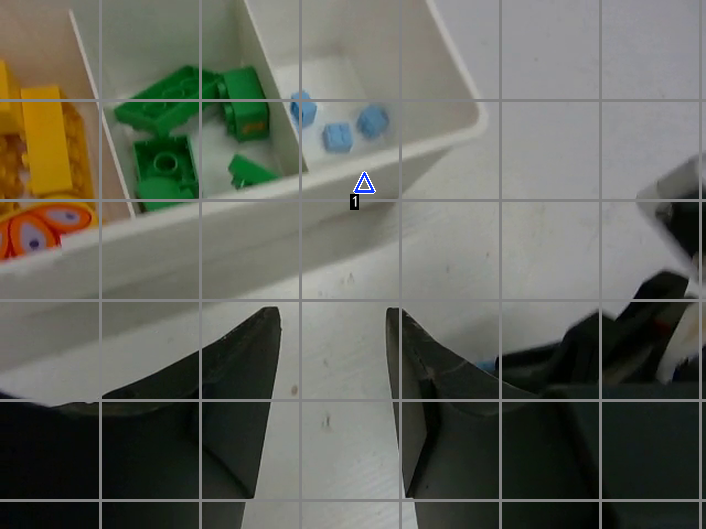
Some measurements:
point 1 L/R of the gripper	Right.
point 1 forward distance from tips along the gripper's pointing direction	0.092m.
